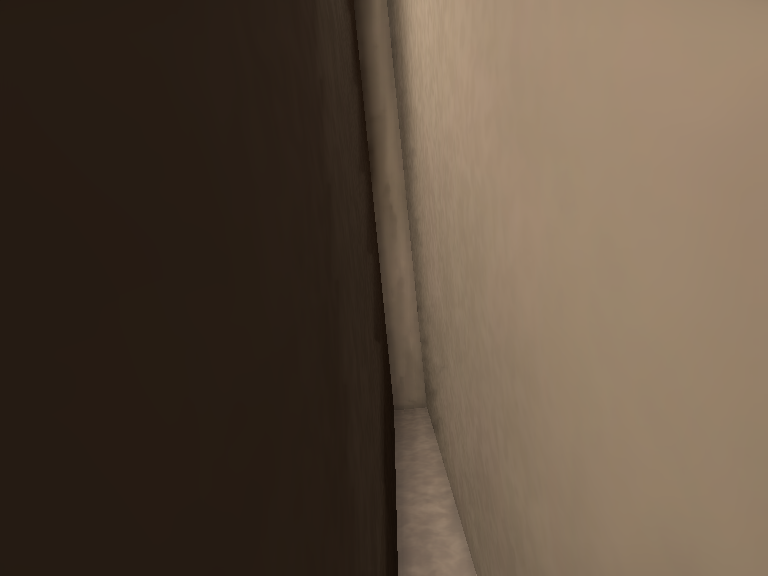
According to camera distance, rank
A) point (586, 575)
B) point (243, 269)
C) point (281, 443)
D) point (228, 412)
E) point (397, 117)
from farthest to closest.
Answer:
1. point (397, 117)
2. point (586, 575)
3. point (281, 443)
4. point (243, 269)
5. point (228, 412)

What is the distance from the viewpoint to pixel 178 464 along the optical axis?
0.09 m

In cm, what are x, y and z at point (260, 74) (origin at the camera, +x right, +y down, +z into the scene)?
(-5.4, -9.3, 18.8)

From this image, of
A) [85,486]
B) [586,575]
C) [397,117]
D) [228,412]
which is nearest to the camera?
[85,486]

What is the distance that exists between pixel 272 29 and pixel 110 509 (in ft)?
0.74

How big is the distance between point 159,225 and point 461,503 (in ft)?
3.83

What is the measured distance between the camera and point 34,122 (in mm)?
61

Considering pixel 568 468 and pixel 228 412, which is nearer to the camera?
pixel 228 412

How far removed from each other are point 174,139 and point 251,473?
0.10 metres

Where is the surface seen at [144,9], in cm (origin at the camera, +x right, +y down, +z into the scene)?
(-5.2, -6.0, 9.4)

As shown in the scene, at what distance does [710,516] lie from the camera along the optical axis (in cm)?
18.0

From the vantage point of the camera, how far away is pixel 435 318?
1294 mm

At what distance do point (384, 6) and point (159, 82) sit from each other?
2.55m

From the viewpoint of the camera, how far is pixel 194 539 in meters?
0.09

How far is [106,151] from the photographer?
7.6 centimetres

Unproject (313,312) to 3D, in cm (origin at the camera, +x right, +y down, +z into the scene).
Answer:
(-4.2, 1.5, 25.7)

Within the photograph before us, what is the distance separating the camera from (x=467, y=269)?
2.244 feet

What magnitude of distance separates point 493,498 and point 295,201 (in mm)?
596

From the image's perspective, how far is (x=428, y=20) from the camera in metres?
0.84

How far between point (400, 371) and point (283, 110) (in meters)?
2.08

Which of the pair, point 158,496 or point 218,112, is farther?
point 218,112

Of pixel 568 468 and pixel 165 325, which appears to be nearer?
pixel 165 325

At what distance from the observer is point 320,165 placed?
0.35 m
